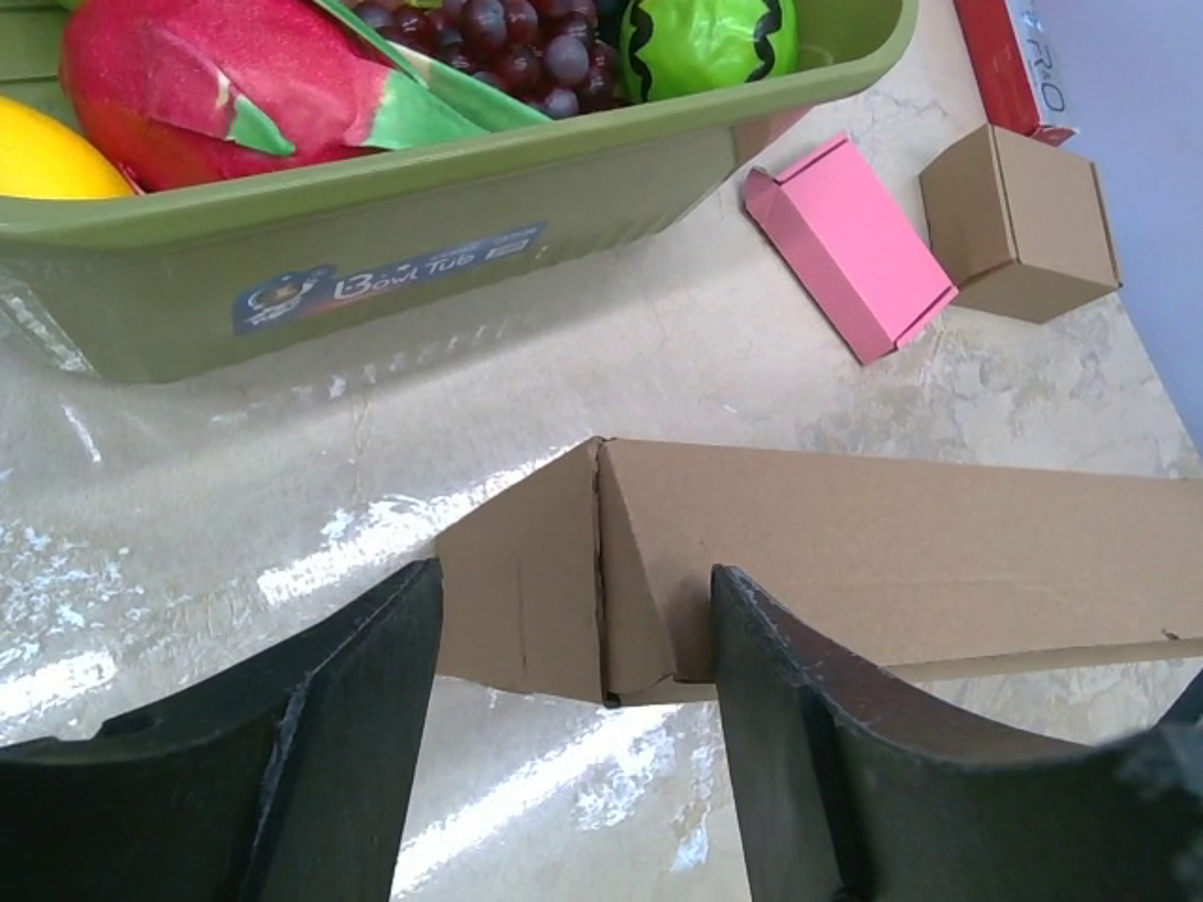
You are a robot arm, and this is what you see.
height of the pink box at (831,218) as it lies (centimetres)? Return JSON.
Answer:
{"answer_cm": 2.6}
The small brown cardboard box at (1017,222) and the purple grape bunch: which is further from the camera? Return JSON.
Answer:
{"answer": "small brown cardboard box"}
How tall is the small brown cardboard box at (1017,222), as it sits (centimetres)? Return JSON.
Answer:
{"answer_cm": 6.2}
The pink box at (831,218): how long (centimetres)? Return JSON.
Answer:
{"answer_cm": 12.8}
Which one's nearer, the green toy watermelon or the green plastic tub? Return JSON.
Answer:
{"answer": "green plastic tub"}
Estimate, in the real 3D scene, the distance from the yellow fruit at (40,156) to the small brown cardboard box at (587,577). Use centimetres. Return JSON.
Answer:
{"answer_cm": 21.1}
